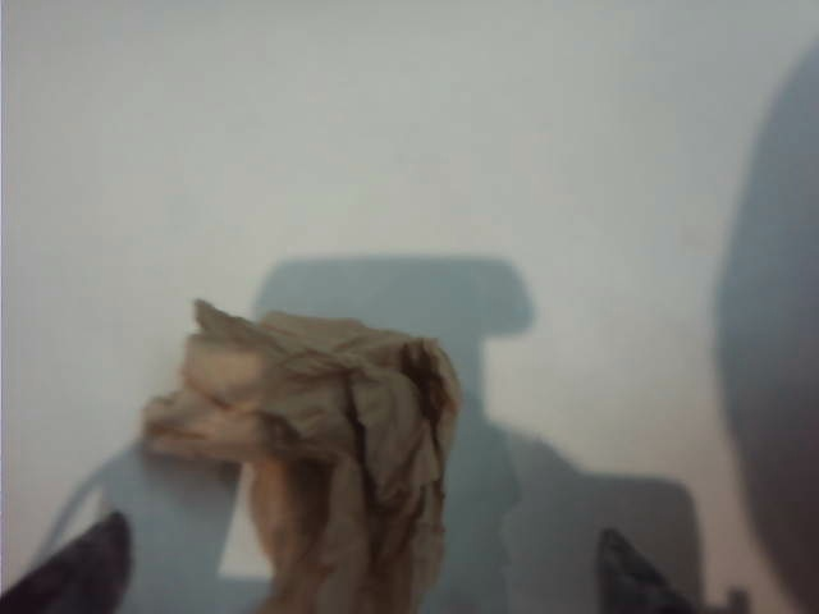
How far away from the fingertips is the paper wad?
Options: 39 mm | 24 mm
39 mm
